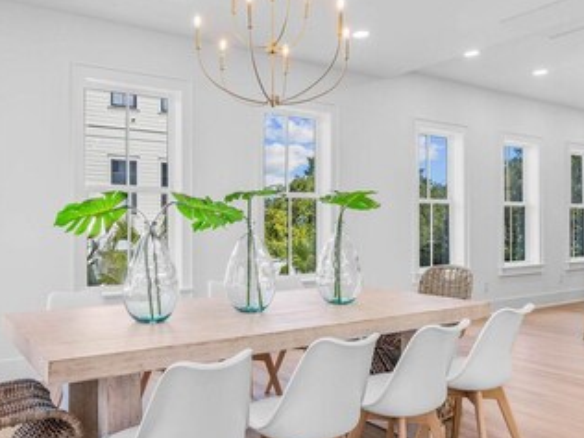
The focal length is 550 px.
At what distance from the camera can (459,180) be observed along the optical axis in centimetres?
723

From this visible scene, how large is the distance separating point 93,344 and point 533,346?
4.86 m

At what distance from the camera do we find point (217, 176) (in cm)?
489

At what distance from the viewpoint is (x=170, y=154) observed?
470 centimetres

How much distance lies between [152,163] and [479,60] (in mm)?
3721

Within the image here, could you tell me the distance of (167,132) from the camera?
4.73 m

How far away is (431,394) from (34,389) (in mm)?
1612

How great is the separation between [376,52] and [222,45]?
292 centimetres

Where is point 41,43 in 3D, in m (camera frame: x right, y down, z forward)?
(-1.87, -1.31, 3.93)

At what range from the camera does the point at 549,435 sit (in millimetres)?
3268

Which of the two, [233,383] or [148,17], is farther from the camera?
[148,17]

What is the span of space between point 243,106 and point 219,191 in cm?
84

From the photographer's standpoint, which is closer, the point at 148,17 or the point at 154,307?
the point at 154,307

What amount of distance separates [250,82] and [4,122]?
226 centimetres

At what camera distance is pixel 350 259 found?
9.25ft

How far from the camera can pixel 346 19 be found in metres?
4.54

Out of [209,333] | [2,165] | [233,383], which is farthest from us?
[2,165]

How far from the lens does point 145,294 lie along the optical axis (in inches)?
85.6

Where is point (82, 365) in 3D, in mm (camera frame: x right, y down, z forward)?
(-641, 445, 1602)

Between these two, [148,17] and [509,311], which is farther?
[148,17]

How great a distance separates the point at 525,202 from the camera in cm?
820

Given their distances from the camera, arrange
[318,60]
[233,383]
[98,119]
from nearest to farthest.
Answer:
[233,383]
[98,119]
[318,60]

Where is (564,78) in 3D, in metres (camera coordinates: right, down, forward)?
(3.14, -1.64, 7.07)
